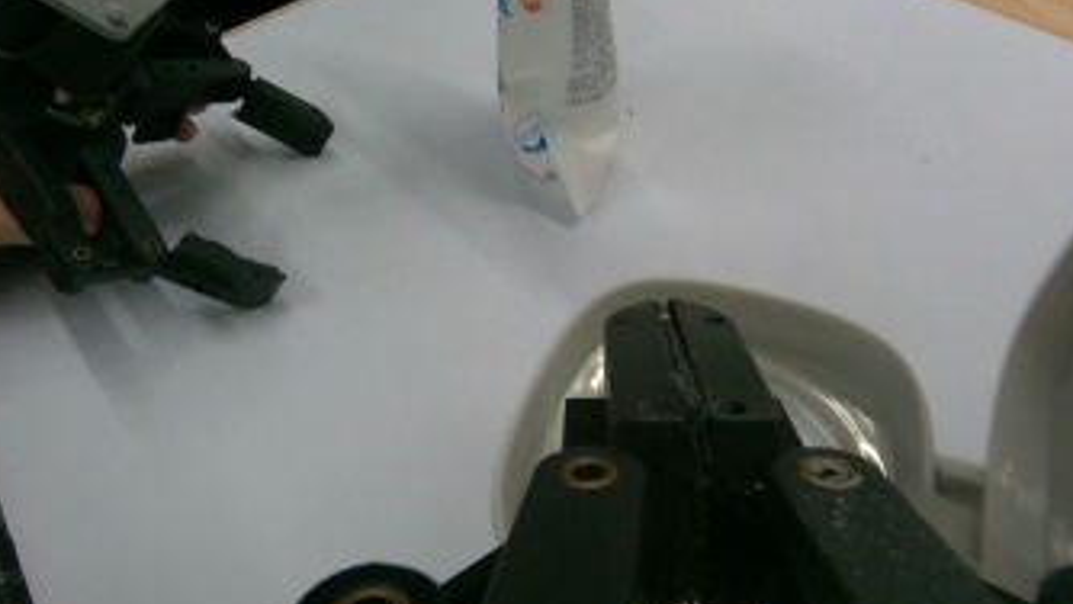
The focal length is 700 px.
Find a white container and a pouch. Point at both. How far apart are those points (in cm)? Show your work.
White container: at (820, 399), depth ~ 24.9 cm
Pouch: at (554, 62), depth ~ 24.8 cm
Difference in the image plane ~ 15.3 cm
Depth difference = 24.9 - 24.8 = 0.1 cm
Straight-line distance = sqrt(difference in the image plane**2 + depth difference**2) = sqrt(15.3**2 + 0.1**2) = 15.3 cm
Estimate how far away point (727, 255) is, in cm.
29.1
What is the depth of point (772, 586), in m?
0.075
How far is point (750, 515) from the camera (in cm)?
7.9
